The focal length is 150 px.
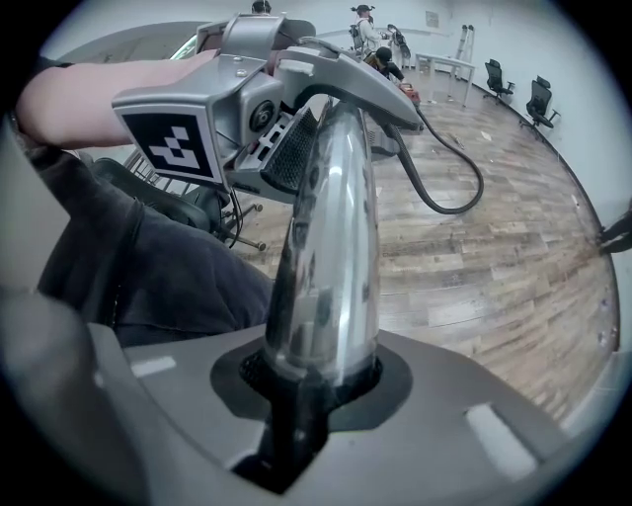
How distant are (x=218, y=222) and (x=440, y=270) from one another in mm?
1319

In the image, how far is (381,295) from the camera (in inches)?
30.17

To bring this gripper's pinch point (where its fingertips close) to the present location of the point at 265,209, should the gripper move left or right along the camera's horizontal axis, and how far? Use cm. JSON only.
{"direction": "left", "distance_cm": 44.2}

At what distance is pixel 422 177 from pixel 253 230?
4.678 feet

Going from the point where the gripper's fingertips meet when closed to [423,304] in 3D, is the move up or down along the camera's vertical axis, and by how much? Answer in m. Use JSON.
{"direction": "down", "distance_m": 0.249}

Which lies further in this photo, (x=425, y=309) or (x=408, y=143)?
(x=408, y=143)

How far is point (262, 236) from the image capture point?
44.40 inches

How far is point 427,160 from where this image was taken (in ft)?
3.329

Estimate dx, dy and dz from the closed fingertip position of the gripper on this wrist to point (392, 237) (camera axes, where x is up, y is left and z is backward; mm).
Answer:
(123, -473, -761)

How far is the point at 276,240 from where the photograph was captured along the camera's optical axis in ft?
3.542

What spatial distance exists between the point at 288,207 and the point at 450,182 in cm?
132.0

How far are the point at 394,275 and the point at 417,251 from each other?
208mm

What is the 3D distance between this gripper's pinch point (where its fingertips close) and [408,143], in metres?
1.729

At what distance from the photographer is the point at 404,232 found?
2.819ft

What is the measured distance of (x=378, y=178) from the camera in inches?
41.97

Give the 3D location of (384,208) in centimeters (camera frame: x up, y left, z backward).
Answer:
(28.0, -46.2, -95.7)

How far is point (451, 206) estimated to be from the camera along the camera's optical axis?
82.5cm

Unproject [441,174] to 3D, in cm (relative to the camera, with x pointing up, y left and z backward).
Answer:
(60.3, -100.9, -93.0)

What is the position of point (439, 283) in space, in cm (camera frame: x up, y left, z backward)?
(-19.3, -69.2, -69.6)

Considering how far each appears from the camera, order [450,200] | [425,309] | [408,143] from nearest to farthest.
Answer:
[425,309], [450,200], [408,143]

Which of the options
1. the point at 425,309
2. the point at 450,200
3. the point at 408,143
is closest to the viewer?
the point at 425,309

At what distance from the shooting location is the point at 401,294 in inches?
29.09

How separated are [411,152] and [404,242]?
36.48 inches

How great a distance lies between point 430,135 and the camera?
111.7 centimetres

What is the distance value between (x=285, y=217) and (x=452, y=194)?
1292mm
